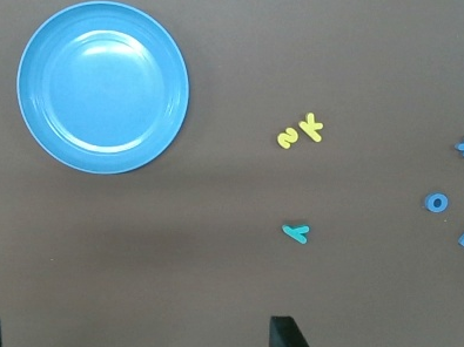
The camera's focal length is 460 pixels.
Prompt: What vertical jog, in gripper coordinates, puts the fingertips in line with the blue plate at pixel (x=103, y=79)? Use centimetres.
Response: 11.9 up

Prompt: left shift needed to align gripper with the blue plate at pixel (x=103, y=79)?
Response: Yes.

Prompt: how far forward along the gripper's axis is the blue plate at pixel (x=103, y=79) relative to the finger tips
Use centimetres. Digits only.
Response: 38.8

